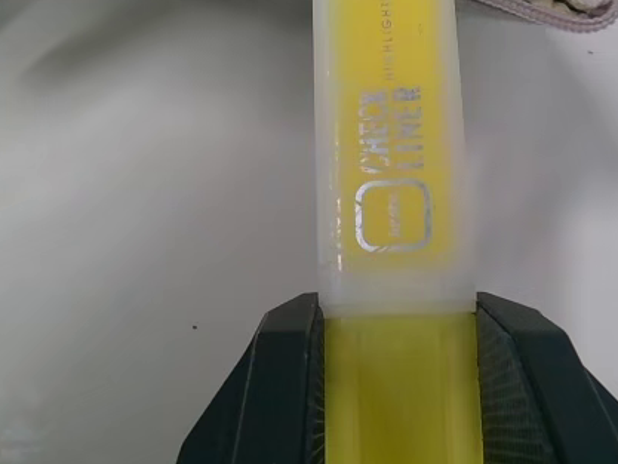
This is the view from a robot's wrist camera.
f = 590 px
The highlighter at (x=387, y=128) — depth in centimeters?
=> ~9.2 centimeters.
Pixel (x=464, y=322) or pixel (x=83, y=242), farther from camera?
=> Pixel (x=83, y=242).
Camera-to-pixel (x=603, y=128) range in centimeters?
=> ~20.1 centimeters.
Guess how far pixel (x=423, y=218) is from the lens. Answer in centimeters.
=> ~8.8 centimeters.
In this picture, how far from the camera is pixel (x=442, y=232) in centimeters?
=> ~8.7 centimeters.
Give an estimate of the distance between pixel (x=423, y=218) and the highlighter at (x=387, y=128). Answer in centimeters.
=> ~1.6 centimeters.
